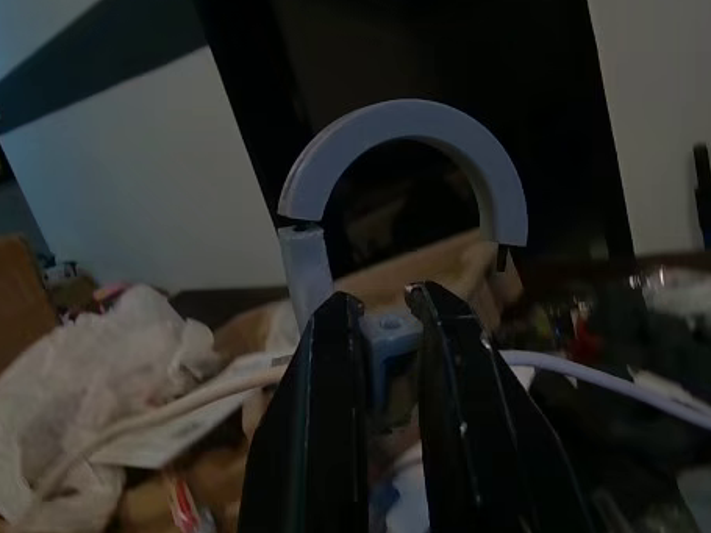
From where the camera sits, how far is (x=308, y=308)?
11.3 cm

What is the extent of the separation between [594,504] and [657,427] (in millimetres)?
47

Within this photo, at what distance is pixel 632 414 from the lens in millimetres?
326

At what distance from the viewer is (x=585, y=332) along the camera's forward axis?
0.394m

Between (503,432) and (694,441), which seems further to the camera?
(694,441)

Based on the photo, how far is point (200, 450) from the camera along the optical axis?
15.42 inches

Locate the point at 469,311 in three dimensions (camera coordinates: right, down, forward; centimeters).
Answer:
(1.7, 0.7, 9.5)

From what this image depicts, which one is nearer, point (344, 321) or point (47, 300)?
point (344, 321)

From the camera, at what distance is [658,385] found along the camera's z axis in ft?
1.055

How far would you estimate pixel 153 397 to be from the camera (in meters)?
0.488

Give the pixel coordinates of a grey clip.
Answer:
[399, 186]

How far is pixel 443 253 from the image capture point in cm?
48.8

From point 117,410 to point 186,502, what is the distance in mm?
149

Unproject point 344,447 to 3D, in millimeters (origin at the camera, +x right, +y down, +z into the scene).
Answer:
(-1, 20, 71)

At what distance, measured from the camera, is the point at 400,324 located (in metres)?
0.100

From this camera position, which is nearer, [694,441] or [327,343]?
[327,343]

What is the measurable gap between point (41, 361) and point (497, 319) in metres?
0.338

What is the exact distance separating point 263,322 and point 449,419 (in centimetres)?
53.6
